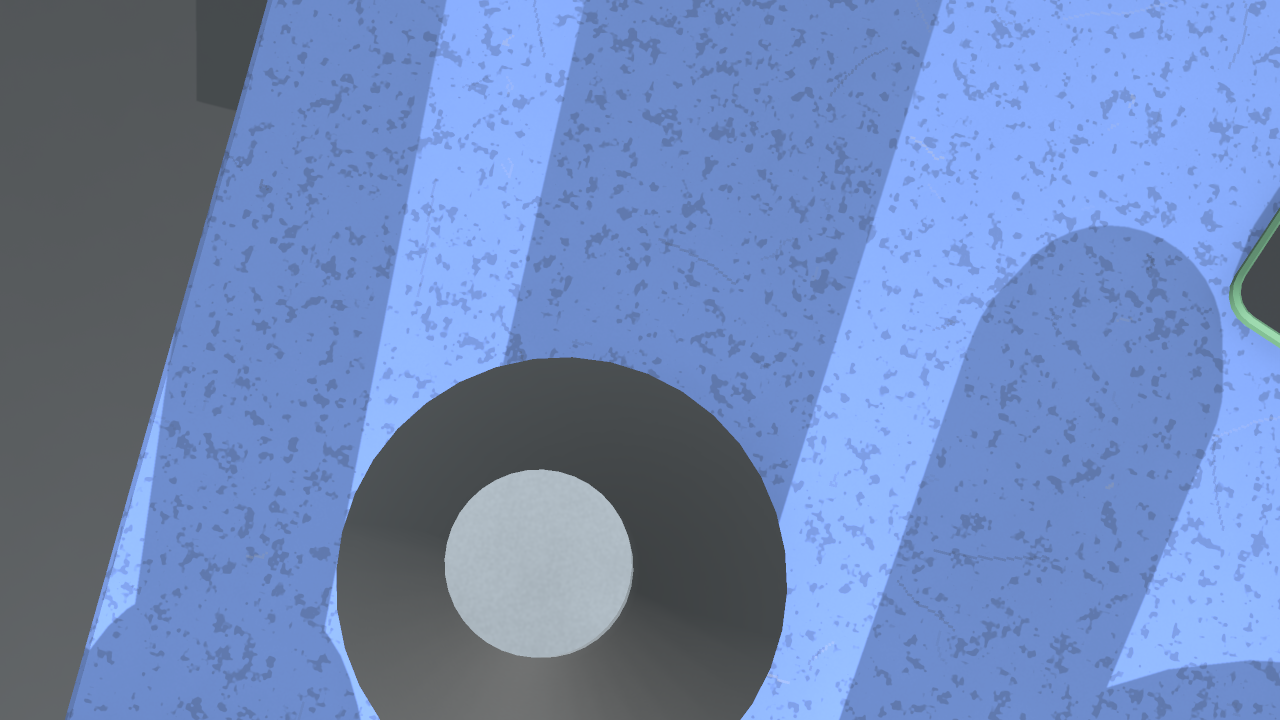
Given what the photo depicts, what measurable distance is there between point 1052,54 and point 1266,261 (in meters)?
0.09

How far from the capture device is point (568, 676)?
1.261 ft

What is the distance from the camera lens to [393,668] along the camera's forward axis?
41.5 cm

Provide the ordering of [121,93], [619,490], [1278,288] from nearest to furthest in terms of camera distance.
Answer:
[619,490], [1278,288], [121,93]

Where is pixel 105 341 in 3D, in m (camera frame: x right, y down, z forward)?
(-0.336, -0.012, 1.400)

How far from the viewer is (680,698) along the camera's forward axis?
1.341 ft

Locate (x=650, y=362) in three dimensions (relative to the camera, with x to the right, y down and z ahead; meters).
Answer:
(0.003, 0.001, 0.674)

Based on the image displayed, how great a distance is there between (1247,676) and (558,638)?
364 millimetres

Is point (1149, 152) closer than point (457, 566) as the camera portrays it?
No

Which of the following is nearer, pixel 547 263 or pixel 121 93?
pixel 547 263

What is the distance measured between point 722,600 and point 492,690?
1.83 inches

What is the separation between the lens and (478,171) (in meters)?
0.68

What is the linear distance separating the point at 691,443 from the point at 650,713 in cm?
5.2

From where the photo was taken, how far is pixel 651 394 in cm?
43.1

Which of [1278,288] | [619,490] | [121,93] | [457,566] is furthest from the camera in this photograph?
[121,93]

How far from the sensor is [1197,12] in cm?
68.7

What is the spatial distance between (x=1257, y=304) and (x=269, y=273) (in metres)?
0.30

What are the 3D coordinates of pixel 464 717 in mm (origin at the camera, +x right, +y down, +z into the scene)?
(-32, 65, 406)

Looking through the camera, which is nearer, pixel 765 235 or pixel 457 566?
pixel 457 566

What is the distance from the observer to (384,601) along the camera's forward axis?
0.41 m

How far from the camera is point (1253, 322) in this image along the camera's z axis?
0.67m

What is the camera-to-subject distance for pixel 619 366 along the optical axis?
1.440 ft

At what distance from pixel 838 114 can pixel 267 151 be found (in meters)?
0.18
